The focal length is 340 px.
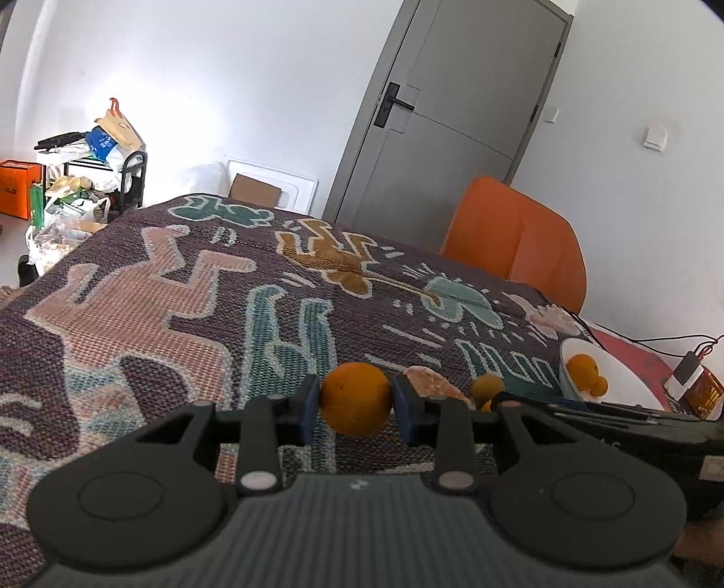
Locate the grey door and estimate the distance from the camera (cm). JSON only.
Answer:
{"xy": [452, 117], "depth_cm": 145.7}

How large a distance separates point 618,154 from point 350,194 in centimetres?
126.9

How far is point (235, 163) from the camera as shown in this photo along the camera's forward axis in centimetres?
148.5

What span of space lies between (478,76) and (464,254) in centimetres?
125.2

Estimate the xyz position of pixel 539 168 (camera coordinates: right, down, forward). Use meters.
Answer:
(0.907, -0.673, 1.413)

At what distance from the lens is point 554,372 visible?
0.334 meters

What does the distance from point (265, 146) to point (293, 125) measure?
173mm

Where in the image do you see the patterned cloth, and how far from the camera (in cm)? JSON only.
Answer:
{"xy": [149, 316], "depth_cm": 20.1}

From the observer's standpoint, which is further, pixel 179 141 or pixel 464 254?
pixel 179 141

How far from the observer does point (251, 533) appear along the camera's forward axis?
0.145ft

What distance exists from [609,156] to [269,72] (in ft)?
5.030

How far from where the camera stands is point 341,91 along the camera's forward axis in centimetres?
136.2

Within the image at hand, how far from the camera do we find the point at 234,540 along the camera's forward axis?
0.138ft

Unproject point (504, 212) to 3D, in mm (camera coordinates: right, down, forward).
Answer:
(366, -226, 768)

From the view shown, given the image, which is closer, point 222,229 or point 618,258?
point 222,229

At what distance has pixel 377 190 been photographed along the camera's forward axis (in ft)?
5.362

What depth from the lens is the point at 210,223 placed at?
34.6cm

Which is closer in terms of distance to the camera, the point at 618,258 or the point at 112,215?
the point at 618,258

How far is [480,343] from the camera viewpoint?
330 mm
